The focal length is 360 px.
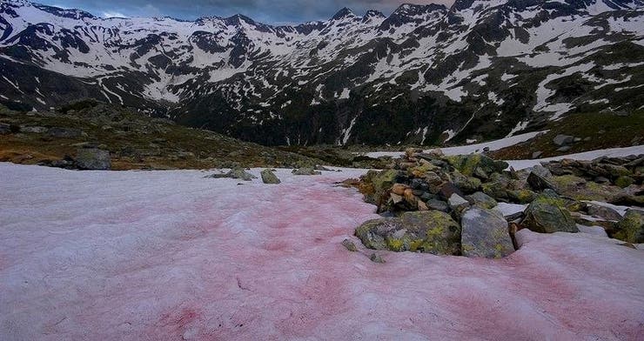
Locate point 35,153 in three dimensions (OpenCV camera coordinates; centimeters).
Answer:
(-2244, -133, 2781)

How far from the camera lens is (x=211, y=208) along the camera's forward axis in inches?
608

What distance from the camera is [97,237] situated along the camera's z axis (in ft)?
34.7

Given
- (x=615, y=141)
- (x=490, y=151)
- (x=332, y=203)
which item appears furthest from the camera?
(x=490, y=151)

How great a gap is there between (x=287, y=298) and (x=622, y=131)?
59.4 metres

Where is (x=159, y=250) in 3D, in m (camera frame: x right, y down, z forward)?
(-4.80, 2.38, 10.52)

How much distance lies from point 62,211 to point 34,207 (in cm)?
124

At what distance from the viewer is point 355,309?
707 cm

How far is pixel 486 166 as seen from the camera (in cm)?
2438

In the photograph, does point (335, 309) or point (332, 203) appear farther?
point (332, 203)

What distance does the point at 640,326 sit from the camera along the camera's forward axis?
6.21 meters

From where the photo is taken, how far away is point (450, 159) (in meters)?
25.7

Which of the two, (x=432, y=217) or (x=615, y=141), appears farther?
(x=615, y=141)

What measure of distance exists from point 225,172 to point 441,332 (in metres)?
23.5

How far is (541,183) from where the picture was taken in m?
20.0

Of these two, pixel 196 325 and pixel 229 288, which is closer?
pixel 196 325

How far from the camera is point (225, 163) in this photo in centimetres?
3691

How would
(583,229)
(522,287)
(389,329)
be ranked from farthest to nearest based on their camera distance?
(583,229)
(522,287)
(389,329)

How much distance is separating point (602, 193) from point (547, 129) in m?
64.5

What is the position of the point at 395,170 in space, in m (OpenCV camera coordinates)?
(4.36, 0.03, 21.06)

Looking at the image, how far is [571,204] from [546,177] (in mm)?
8587

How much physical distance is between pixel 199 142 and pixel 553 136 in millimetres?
57824

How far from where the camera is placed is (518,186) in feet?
67.6
